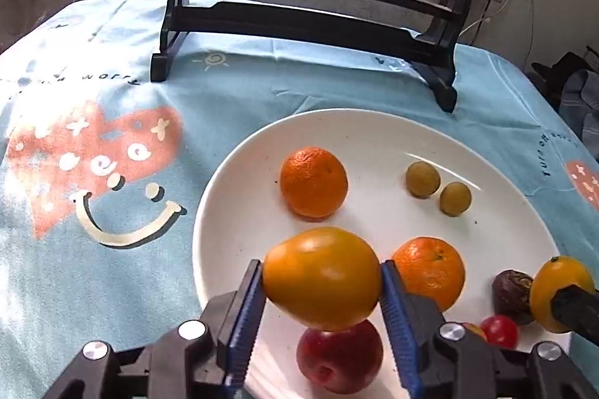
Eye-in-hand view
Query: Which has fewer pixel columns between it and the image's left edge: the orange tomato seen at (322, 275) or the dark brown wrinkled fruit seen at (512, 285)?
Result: The orange tomato.
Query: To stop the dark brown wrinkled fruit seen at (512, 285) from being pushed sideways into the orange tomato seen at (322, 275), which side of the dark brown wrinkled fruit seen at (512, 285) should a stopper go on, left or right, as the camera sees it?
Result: Left.
